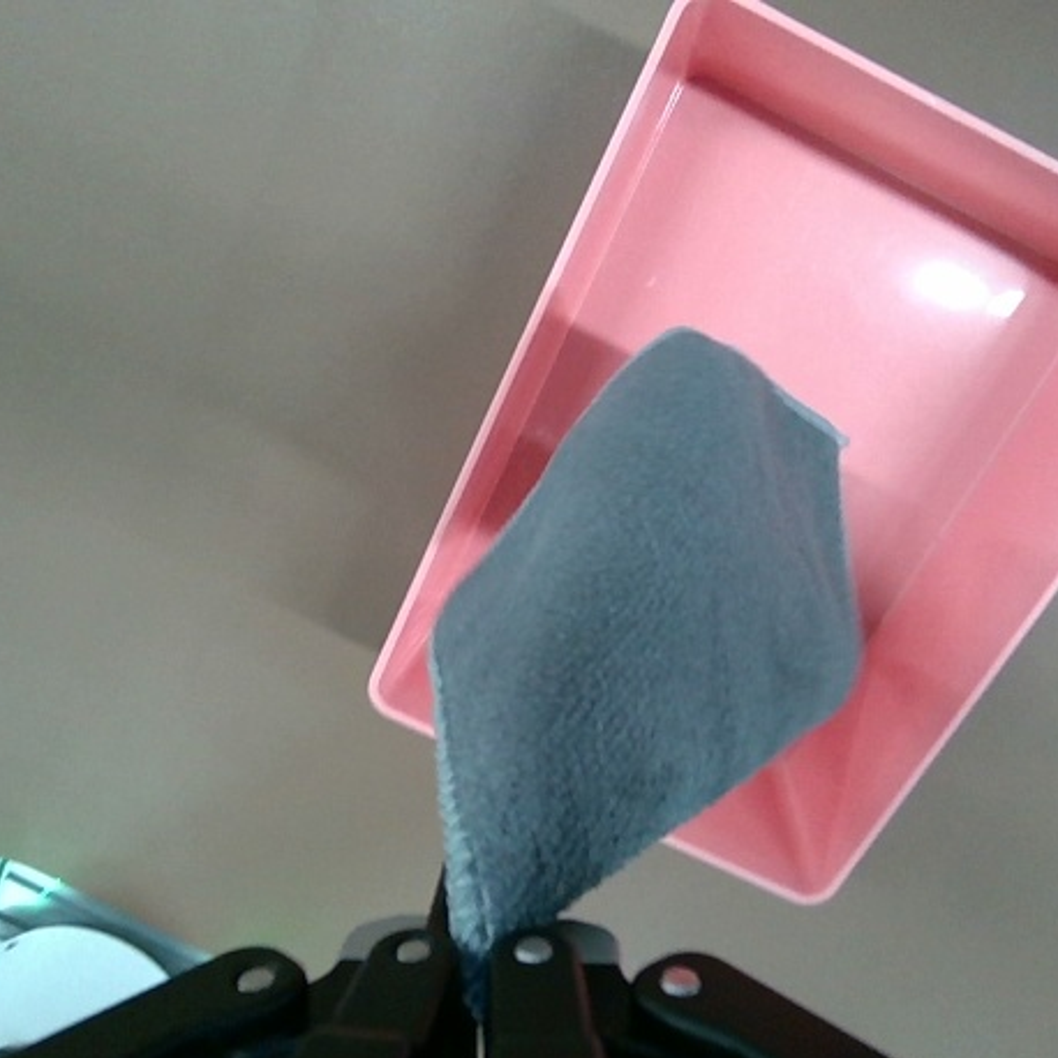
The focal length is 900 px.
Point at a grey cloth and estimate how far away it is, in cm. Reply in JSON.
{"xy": [650, 634], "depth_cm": 14.8}
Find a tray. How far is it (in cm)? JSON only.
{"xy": [1003, 329], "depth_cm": 42.5}
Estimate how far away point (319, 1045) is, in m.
0.092
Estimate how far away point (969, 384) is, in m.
0.434
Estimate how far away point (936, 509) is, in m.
0.456
